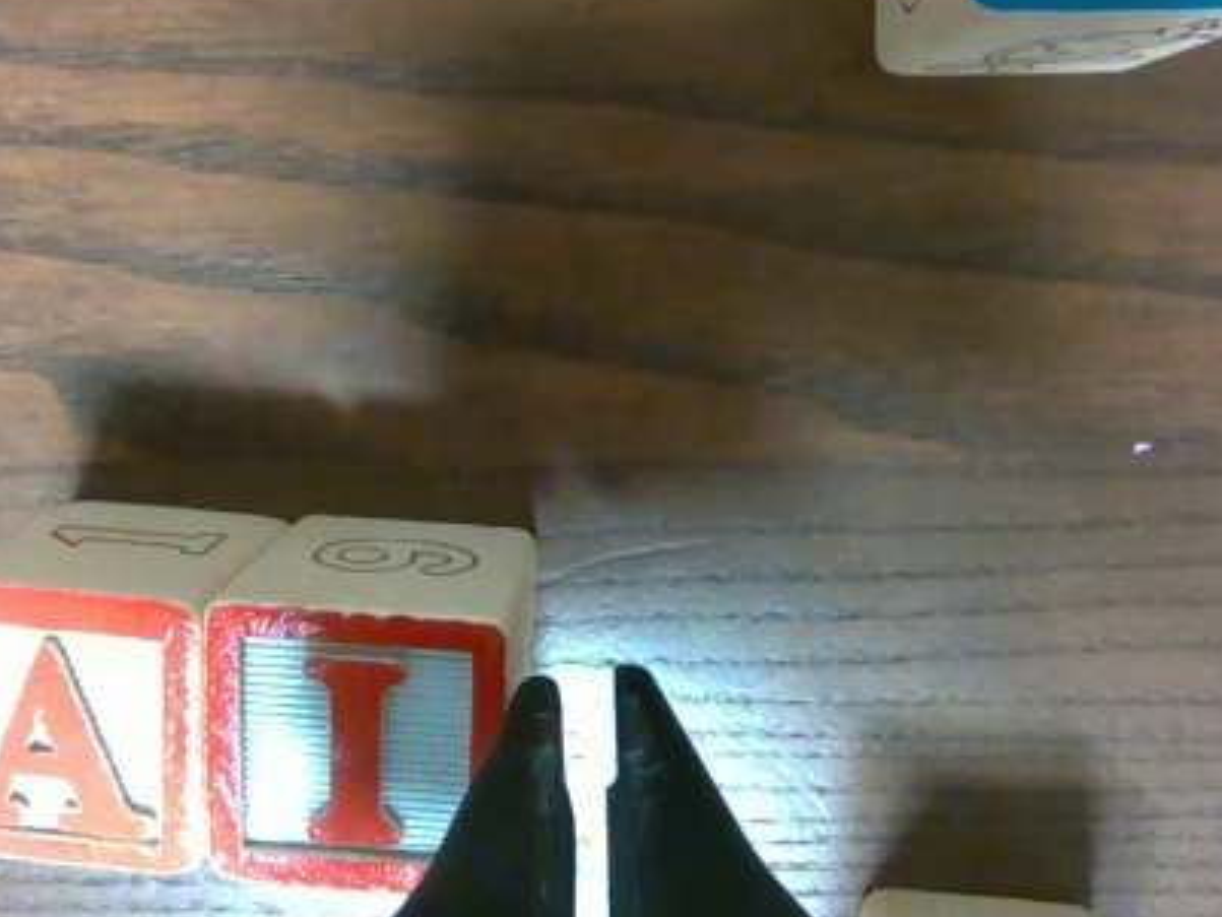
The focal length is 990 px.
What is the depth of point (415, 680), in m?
0.09
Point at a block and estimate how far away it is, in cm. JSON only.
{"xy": [370, 623], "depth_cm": 9.3}
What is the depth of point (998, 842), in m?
0.12
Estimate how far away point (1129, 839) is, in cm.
12.4
